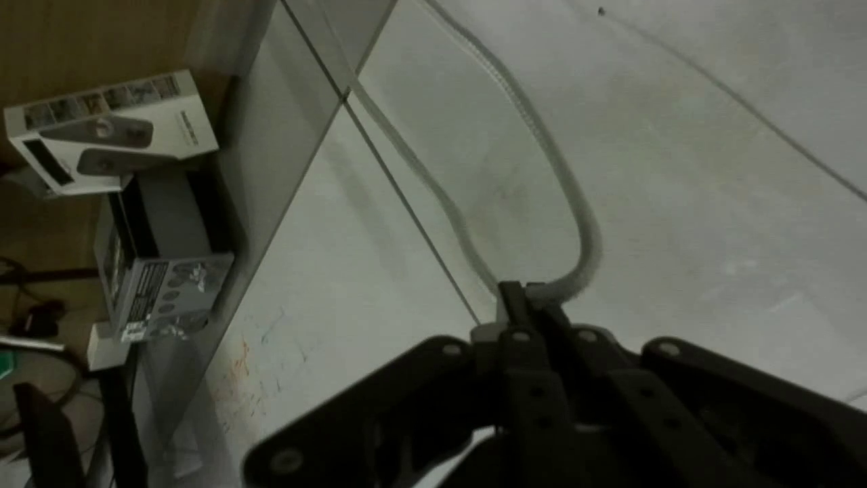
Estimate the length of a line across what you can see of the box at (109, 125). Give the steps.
True size ≈ 14.9 cm
Endpoints: (101, 87), (123, 188)
Size in the image = √((123 − 101)² + (188 − 87)²) = 103 px
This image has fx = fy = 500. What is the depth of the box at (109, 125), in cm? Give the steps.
Depth = focal length × true size ÷ size in the image = 500 × 14.9 ÷ 103 = 72.3 cm
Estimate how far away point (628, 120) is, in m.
0.34
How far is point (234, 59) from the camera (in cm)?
75.4
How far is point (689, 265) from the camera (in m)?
0.32
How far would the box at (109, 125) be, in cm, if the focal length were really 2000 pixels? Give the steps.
Depth = focal length × true size ÷ size in the image = 2000 × 14.9 ÷ 103 = 289.3 cm
